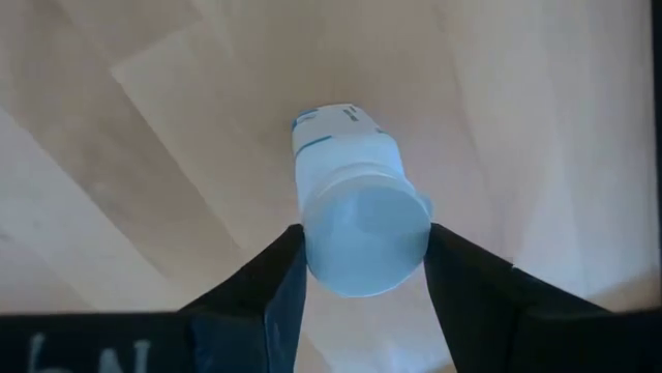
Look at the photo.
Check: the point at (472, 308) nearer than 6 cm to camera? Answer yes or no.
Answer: No.
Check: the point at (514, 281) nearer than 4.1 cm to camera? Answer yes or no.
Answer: No.
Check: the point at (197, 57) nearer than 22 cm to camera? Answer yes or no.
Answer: Yes.
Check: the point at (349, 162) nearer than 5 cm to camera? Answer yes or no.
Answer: No.
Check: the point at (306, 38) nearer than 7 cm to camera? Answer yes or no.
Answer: No.
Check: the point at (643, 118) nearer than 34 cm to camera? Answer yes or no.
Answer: Yes.
